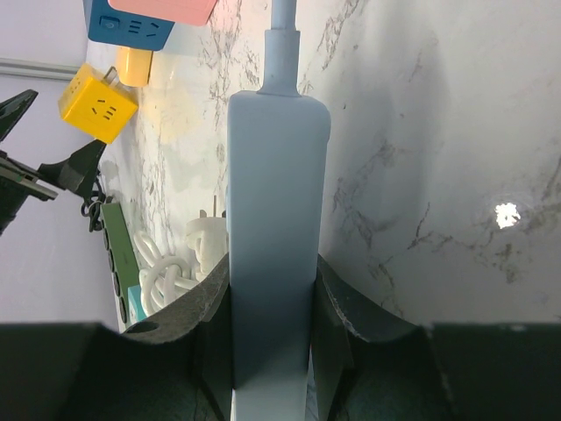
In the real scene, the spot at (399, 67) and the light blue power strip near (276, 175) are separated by six centimetres, point to point.
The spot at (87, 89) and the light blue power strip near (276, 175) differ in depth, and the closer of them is the light blue power strip near (276, 175).
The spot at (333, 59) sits thirteen centimetres from the camera.
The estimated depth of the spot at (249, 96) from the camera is nine centimetres.
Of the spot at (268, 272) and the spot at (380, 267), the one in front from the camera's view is the spot at (268, 272).
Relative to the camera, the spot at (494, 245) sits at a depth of nine centimetres.
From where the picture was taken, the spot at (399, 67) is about eleven centimetres away.
